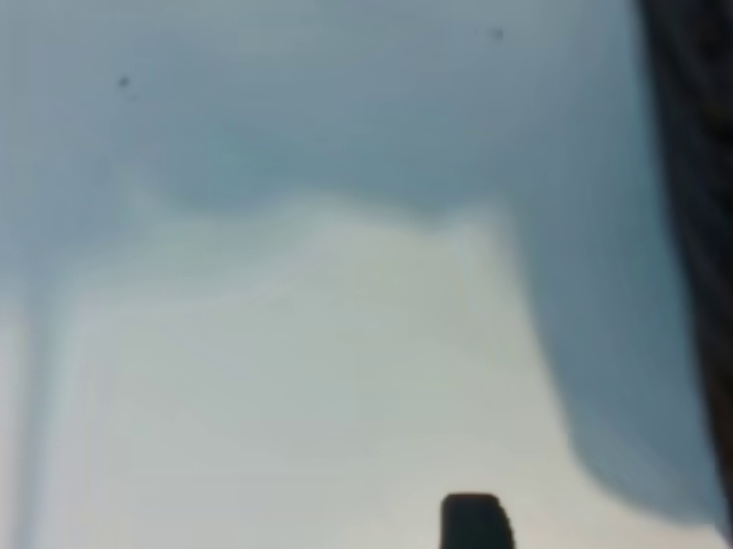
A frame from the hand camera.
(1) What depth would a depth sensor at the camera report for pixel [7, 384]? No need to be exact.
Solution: About 0.19 m
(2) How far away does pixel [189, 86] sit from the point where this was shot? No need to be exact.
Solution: About 0.19 m
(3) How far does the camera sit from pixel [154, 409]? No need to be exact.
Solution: About 0.19 m
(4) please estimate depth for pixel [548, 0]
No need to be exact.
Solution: About 0.19 m
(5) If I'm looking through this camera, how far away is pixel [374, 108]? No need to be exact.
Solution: About 0.19 m
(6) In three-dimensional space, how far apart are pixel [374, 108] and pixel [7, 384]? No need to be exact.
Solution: About 0.10 m
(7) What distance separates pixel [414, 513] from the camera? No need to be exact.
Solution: About 0.20 m
